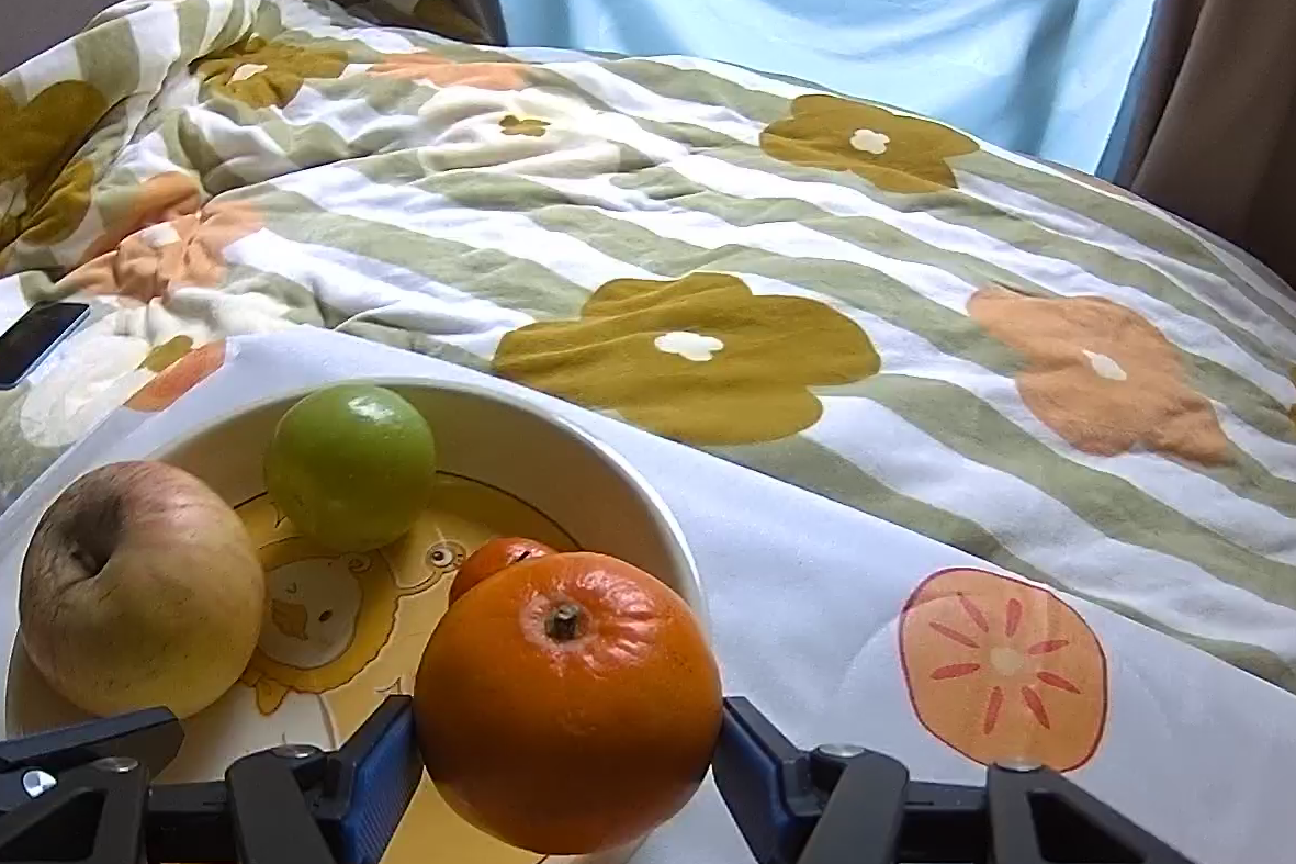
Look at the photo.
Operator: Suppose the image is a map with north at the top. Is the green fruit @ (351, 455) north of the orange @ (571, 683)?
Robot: yes
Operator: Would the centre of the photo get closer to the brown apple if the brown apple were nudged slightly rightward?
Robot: yes
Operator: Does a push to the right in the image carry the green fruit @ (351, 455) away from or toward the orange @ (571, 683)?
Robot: toward
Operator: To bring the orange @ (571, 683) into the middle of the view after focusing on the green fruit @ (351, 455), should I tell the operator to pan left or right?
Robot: right
